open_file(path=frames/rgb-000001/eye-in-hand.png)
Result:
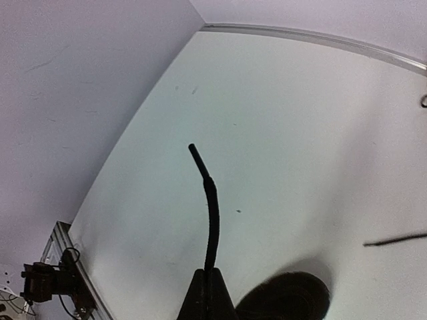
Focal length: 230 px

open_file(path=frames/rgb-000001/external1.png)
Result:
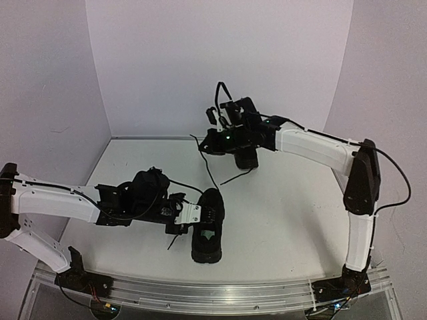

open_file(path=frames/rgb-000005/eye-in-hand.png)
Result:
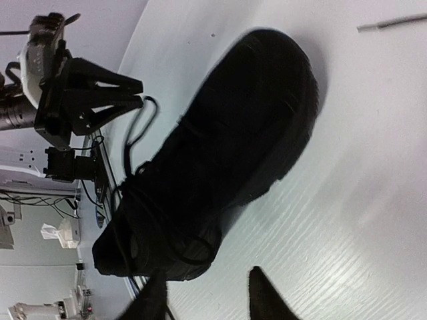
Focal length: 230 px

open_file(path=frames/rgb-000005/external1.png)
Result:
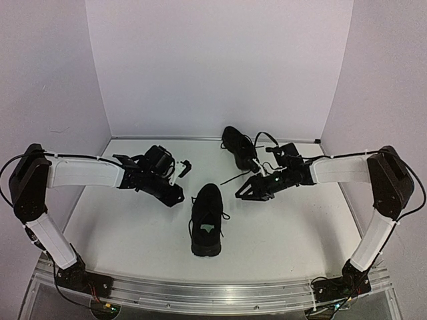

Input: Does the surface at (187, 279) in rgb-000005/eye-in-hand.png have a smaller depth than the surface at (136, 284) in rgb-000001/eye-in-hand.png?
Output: Yes
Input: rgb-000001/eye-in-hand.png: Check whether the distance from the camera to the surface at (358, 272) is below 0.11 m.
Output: No
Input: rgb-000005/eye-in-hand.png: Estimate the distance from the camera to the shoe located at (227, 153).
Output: 0.147 m
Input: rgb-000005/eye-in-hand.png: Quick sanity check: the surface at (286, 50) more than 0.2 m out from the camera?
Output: No
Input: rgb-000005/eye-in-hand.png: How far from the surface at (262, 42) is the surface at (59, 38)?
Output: 0.186 m
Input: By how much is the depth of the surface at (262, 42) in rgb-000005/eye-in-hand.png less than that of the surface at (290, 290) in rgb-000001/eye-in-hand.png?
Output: 0.072 m
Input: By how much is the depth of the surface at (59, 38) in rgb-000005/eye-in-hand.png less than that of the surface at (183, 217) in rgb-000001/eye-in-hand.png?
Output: 0.224 m
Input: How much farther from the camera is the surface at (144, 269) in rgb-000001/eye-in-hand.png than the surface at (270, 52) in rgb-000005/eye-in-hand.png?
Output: 0.250 m
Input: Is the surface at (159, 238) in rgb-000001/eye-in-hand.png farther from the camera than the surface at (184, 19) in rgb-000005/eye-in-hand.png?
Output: Yes
